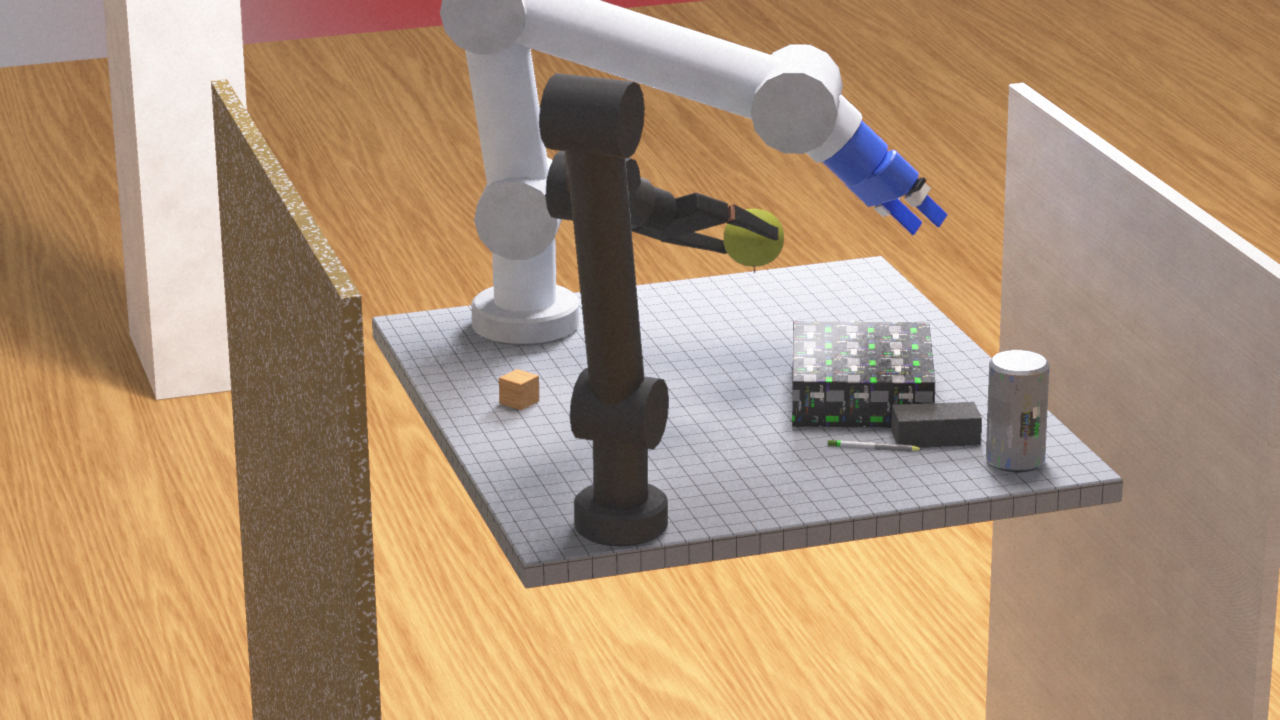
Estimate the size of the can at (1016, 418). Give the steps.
Real size ~ 13.3 cm
Endpoints: (1014, 471), (1019, 351)
Size in the image = sqrt((1019 - 1014)**2 + (471 - 351)**2) = 120 px
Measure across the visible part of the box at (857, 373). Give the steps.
Real size ~ 16.1 cm
Endpoints: (793, 373), (934, 375)
Size in the image = sqrt((934 - 793)**2 + (375 - 373)**2) = 141 px
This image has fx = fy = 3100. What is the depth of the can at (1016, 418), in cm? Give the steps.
Distance = focal length * real size / size in the image = 3100 * 13.3 / 120 = 343.6 cm
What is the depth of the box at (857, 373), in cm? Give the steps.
Distance = focal length * real size / size in the image = 3100 * 16.1 / 141 = 354.0 cm
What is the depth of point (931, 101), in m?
7.355
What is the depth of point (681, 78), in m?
3.642
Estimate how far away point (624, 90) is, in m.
3.032
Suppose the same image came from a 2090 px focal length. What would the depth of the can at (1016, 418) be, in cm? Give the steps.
Distance = focal length * real size / size in the image = 2090 * 13.3 / 120 = 231.6 cm
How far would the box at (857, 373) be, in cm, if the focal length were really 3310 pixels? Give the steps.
Distance = focal length * real size / size in the image = 3310 * 16.1 / 141 = 378.0 cm
